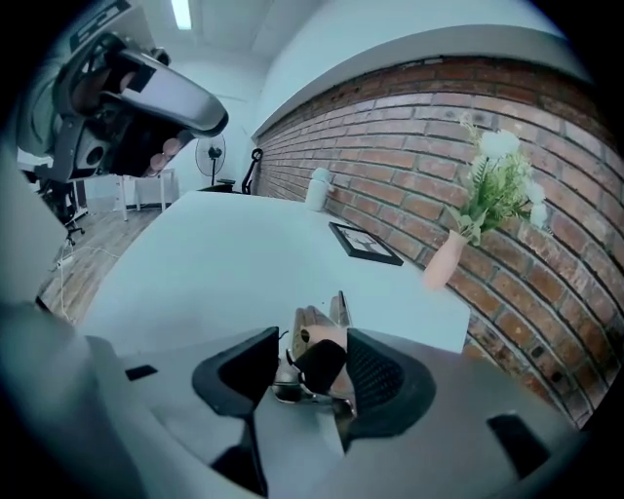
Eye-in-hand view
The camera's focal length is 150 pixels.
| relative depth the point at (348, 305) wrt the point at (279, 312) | 3 cm |
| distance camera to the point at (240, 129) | 192 cm |
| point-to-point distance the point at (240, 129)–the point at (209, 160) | 77 cm |
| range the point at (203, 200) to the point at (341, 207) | 53 cm |
